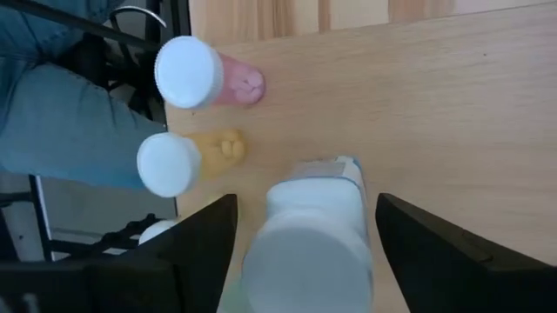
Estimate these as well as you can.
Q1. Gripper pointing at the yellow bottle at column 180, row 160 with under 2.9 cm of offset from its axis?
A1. No.

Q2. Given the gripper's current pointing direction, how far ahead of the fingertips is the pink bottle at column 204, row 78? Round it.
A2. 1 cm.

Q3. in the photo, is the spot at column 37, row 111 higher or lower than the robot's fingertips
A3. Higher.

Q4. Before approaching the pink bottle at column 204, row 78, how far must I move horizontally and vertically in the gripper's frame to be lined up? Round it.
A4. Left by 4 cm; up by 5 cm.

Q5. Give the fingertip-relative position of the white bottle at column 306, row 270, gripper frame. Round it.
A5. Left by 0 cm; down by 0 cm; back by 3 cm.

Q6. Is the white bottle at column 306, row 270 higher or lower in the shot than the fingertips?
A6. Lower.

